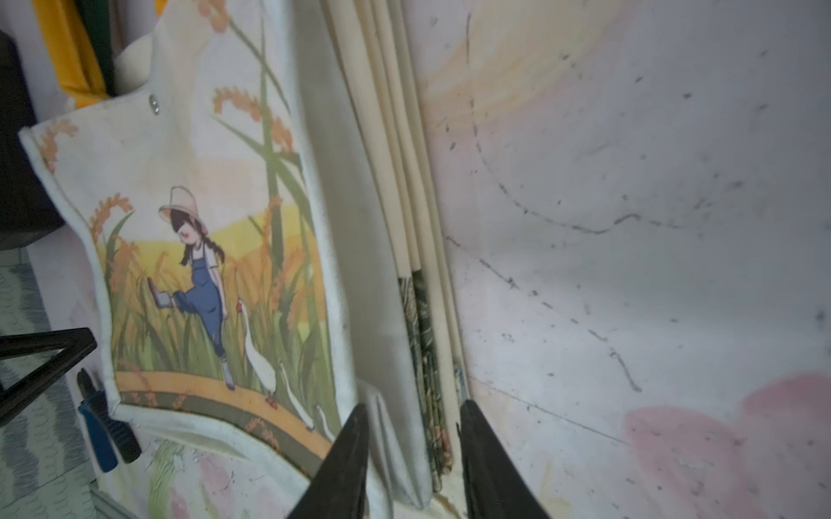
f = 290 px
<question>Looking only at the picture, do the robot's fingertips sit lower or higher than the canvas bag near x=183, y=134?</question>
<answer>lower</answer>
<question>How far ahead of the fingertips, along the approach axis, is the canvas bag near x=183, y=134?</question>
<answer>11.7cm</answer>
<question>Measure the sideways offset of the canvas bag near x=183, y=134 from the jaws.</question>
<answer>left: 13.5cm</answer>
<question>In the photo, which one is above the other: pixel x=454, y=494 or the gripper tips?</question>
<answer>the gripper tips</answer>
